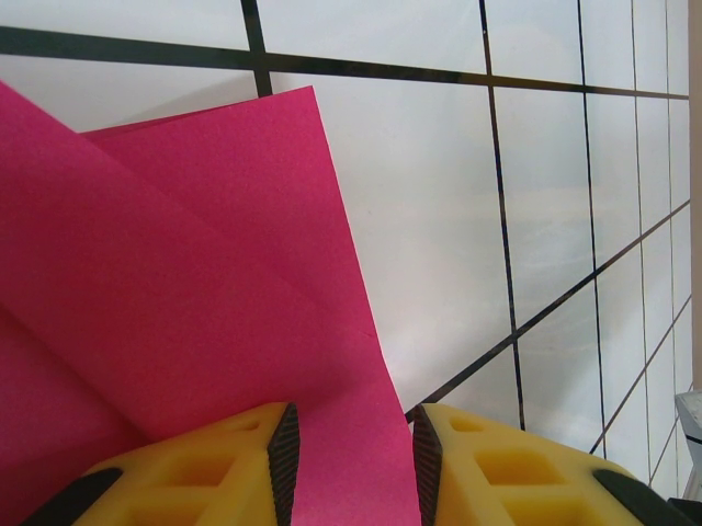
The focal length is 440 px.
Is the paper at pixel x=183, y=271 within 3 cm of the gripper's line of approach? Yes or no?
no
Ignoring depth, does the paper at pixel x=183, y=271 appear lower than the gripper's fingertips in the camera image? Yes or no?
no
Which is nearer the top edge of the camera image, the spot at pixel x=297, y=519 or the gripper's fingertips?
the gripper's fingertips
